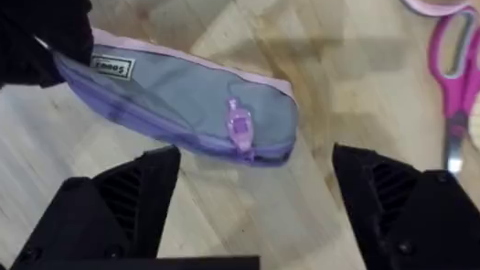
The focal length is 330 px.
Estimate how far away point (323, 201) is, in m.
0.372
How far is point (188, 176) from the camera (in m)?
0.363
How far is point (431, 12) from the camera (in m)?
0.306
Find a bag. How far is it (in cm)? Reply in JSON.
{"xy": [217, 109], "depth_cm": 25.0}
